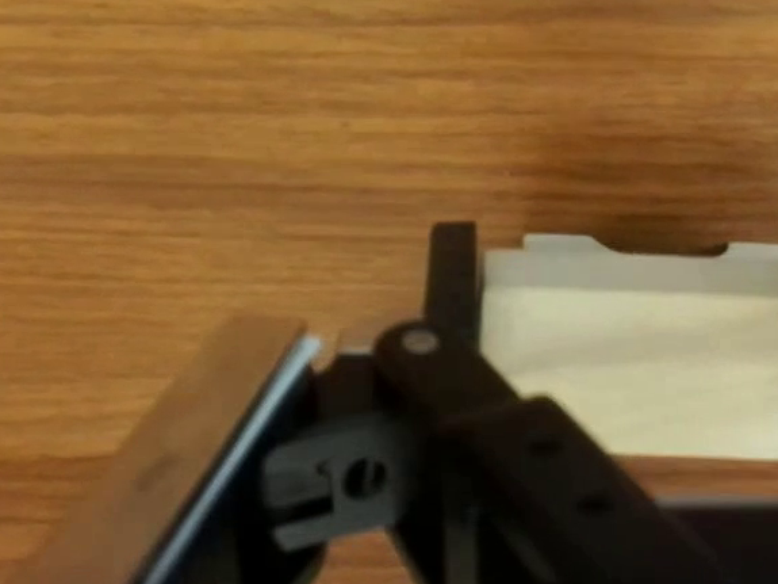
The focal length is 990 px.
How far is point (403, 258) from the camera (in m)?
0.232
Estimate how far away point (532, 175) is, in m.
0.226
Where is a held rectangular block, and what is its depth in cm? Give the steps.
Position in the image: (705, 370)
Edge pixels: (667, 455), (675, 254)
Apparent size = √((675 − 667)² + (455 − 254)²) = 201 px
Physical size ≈ 3.4 cm
Depth = focal length × physical size / apparent size = 990 × 3.4 / 201 = 16.7 cm
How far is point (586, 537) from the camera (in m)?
0.083
